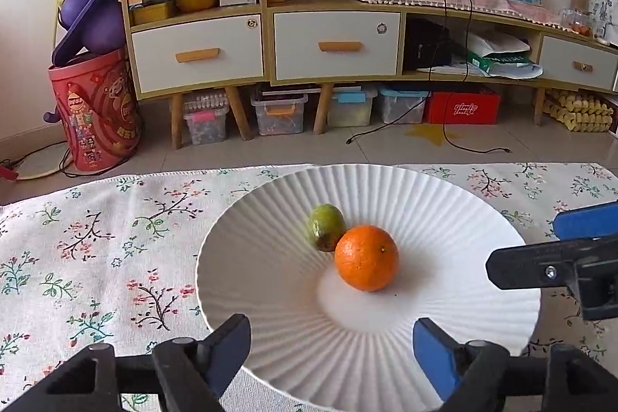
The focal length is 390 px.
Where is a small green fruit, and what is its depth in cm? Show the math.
Location: (326, 226)
Endpoints: (313, 245), (337, 208)
Size in the image = sqrt((337 - 313)**2 + (245 - 208)**2) = 44 px
Real size ~ 3.2 cm
Distance = focal length * real size / size in the image = 390 * 3.2 / 44 = 28.4 cm
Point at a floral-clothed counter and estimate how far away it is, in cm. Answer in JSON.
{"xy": [59, 274], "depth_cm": 25.7}
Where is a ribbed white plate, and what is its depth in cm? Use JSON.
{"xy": [292, 347], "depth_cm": 20.2}
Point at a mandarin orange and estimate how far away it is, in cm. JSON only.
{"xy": [367, 257], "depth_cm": 24.1}
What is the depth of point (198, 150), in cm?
112.6
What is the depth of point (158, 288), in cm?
25.9
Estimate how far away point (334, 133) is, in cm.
120.8
